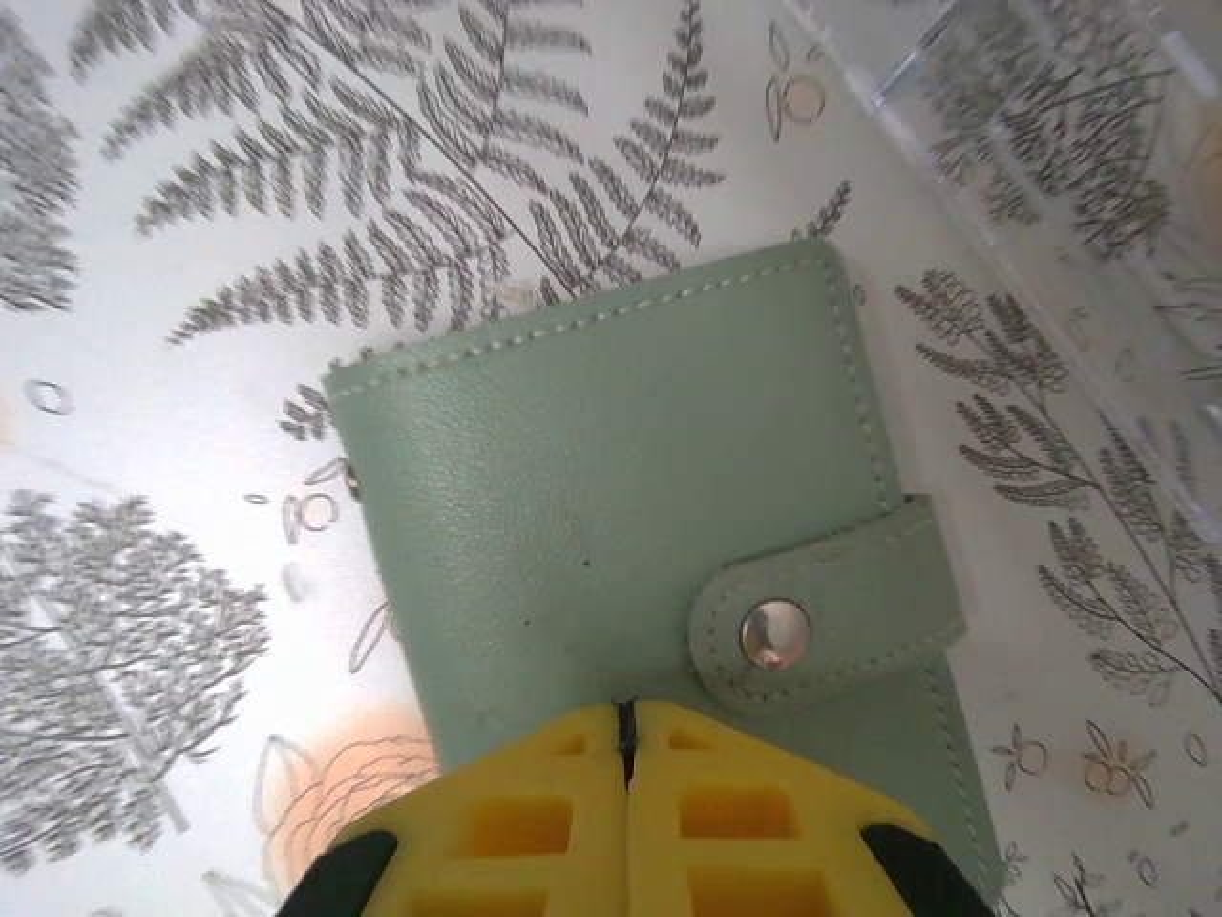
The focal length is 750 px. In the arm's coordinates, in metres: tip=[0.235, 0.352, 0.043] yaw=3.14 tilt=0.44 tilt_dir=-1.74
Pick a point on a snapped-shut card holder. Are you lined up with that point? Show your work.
Snapped-shut card holder: pixel (611, 497)
Where the gripper would land: (618, 711)
Gap right in the image ~ 0.000 m
Gap up in the image ~ 0.030 m
Image right, in the arm's axes = (cos(yaw), sin(yaw)) = (cos(3.14), sin(3.14)) = (-1.000, 0.002)
Image up, in the arm's axes = (-sin(yaw), cos(yaw)) = (-0.002, -1.000)
Move = gap right * image right + gap up * image up = 0.000 * (-1.000, 0.002) + 0.030 * (-0.002, -1.000) = (0.000, -0.030) m
Target = tip + move = (0.235, 0.352) + (0.000, -0.030) = (0.235, 0.322) m
Distance to move = sqrt(0.000**2 + (-0.030)**2) = 0.030 m
Lined up (within 0.02 m)? 0.030 >= 0.02, so no
